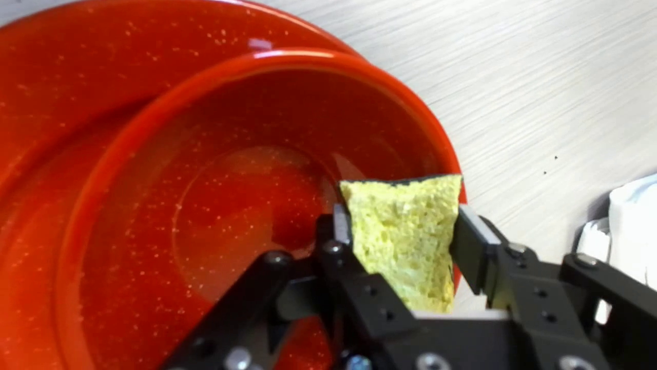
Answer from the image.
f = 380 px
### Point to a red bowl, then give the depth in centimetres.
x=307, y=60, 13.3 cm

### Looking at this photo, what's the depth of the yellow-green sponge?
About 15.5 cm from the camera.

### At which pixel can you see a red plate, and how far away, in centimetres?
x=128, y=46, 13.5 cm

